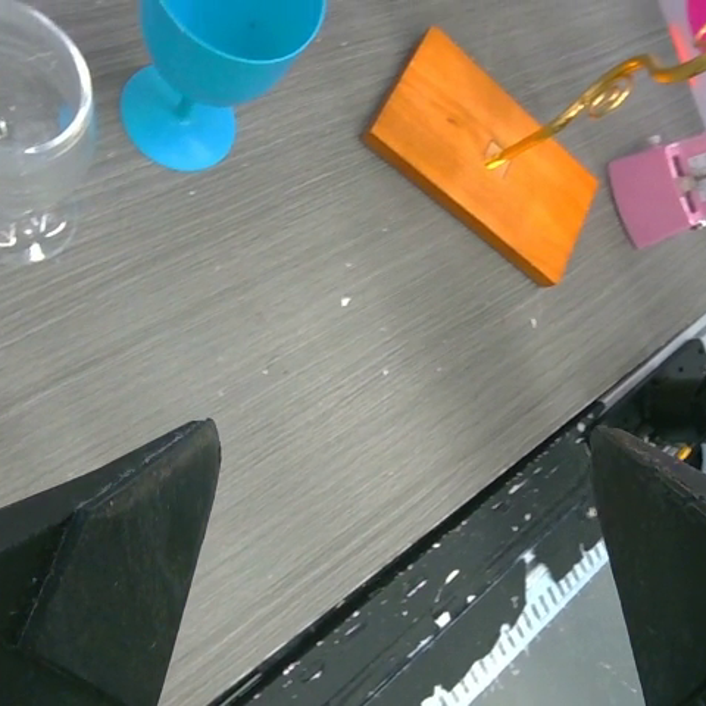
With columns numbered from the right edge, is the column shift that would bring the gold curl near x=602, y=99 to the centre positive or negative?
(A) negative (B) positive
B
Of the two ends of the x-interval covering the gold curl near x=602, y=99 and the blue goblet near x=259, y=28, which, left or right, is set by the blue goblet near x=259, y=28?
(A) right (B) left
B
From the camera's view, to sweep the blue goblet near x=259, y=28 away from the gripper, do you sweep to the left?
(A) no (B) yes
B
